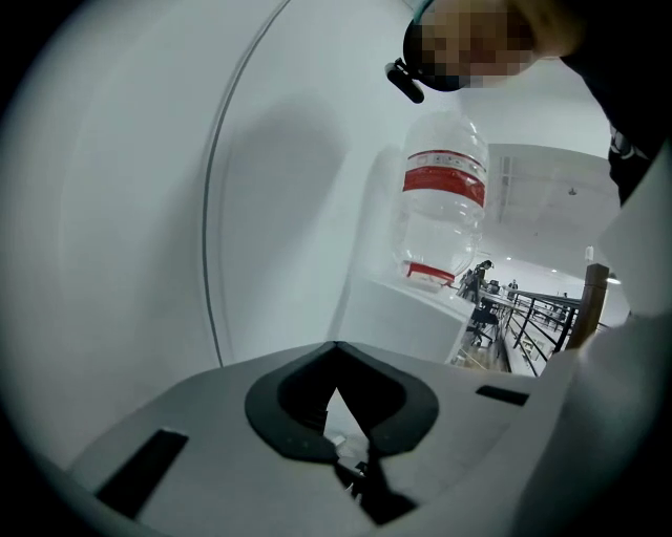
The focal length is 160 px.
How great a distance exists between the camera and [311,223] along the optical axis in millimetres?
295

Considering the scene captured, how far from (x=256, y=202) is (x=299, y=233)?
93 millimetres

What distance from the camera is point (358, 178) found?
13.35 inches

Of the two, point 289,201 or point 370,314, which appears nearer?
point 289,201

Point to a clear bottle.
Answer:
(441, 199)

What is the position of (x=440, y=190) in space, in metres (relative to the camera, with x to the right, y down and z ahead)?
(0.207, -0.151, 0.263)

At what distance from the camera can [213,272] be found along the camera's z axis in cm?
20.5

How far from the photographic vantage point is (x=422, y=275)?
1.001ft

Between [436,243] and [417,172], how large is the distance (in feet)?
0.57

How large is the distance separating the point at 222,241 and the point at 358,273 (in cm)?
31.8

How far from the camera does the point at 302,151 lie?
24.2 cm

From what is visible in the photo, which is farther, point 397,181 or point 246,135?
point 397,181

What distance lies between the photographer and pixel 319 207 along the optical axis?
0.30m

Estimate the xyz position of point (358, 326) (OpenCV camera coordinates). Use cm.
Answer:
(5.5, 14.6, 36.8)

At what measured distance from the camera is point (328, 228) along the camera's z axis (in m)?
0.32

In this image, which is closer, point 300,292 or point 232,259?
point 232,259

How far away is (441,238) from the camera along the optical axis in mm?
331

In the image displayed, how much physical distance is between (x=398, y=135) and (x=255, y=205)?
0.47 meters
